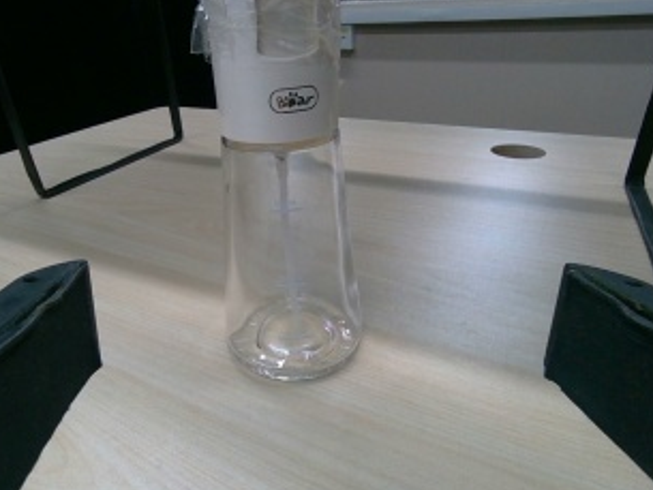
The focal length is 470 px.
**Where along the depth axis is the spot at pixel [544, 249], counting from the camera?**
The depth of the spot at pixel [544, 249] is 31.1 centimetres.

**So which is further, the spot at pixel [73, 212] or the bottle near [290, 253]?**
Ranking the spot at pixel [73, 212] and the bottle near [290, 253] by depth, the farther comes out as the spot at pixel [73, 212].

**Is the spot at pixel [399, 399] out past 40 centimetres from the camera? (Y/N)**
N

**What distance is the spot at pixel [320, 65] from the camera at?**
The depth of the spot at pixel [320, 65] is 15.5 centimetres.

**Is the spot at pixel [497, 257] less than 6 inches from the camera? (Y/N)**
N

